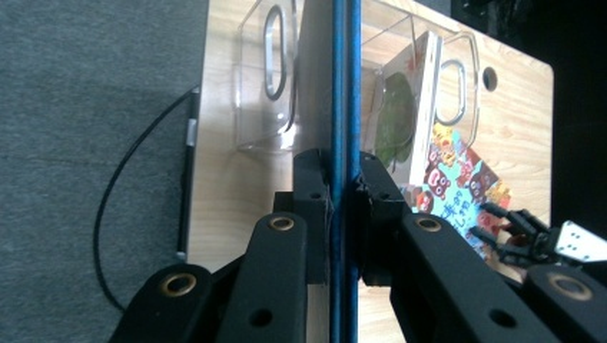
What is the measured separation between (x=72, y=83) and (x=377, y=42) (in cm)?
81.5

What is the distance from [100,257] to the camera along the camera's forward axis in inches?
33.30

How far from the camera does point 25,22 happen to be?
785 mm

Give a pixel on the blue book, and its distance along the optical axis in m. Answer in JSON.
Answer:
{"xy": [344, 86], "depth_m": 0.090}

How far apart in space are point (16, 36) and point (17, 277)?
0.606 meters

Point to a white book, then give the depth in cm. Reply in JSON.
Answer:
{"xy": [418, 92], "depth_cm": 34.3}

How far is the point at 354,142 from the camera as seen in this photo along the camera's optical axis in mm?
90

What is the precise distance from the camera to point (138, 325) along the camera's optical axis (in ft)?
0.162

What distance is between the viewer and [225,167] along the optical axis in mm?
363

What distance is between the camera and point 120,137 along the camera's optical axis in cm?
87.7

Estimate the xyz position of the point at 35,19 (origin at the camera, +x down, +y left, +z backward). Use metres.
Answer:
(-0.391, 0.688, -0.794)

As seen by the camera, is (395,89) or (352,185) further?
(395,89)

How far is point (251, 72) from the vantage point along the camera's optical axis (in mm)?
377

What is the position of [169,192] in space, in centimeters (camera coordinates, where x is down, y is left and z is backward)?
(6.5, 40.0, -93.4)

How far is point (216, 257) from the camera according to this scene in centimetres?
35.7

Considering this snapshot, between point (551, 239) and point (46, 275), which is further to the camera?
point (46, 275)

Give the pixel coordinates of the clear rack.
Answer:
(272,86)

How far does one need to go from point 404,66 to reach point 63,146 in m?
0.874

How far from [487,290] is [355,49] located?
68 mm

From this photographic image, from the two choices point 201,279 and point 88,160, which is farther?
point 88,160
